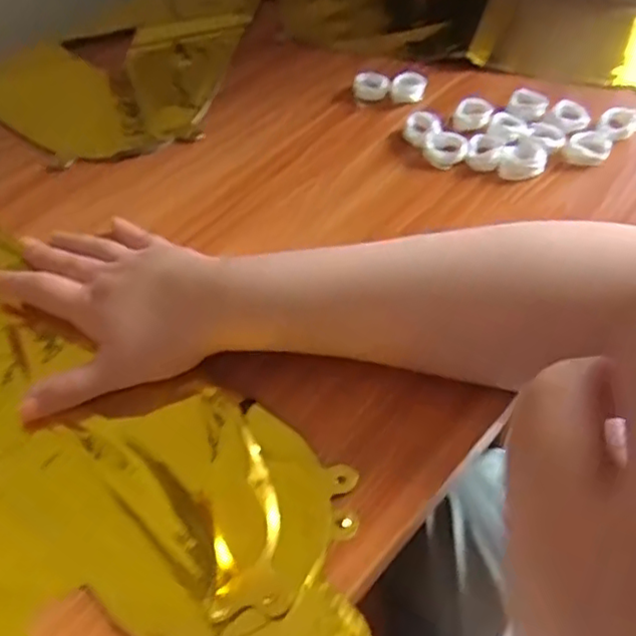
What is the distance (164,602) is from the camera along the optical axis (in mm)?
300

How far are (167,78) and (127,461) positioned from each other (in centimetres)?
35.5

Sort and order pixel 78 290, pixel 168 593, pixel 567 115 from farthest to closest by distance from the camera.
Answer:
pixel 567 115
pixel 78 290
pixel 168 593

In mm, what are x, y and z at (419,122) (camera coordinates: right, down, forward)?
(78, -149, 501)

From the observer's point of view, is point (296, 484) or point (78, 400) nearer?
point (296, 484)

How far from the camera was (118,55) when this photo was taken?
2.011 ft

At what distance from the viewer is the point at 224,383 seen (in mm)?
377

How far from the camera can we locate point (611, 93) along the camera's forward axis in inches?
21.16

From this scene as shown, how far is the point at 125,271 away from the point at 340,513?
0.19 metres

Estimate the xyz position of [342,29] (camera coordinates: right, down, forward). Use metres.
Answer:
(0.026, -0.305, 0.695)

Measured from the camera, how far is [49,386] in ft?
1.20

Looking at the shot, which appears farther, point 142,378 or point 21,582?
point 142,378

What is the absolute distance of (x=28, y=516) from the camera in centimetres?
33.9

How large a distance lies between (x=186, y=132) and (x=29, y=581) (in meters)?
0.35

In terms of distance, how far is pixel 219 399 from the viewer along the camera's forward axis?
0.36 metres

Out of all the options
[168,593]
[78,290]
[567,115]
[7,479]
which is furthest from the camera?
[567,115]

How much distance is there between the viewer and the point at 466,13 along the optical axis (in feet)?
2.08

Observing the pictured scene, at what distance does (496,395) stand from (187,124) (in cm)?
33.8

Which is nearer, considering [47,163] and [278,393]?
[278,393]

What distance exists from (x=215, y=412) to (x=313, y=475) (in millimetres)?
63

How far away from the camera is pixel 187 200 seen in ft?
1.64

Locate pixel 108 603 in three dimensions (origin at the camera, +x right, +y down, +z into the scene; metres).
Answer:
(-0.097, 0.133, 0.305)
